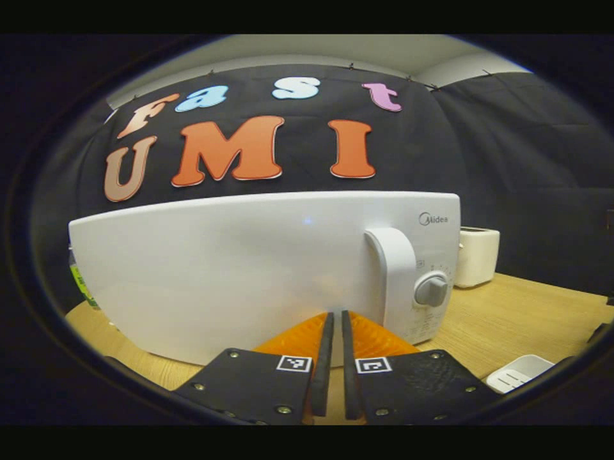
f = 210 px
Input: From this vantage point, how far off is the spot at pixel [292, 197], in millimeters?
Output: Approximately 141 mm.
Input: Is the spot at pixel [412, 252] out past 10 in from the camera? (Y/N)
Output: N.
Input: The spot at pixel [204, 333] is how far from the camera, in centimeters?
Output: Approximately 14.7 cm.
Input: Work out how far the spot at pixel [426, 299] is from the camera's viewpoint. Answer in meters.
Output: Approximately 0.164 m.
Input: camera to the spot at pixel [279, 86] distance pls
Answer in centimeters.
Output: Approximately 69.8 cm.
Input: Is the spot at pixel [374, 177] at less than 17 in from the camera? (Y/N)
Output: N.
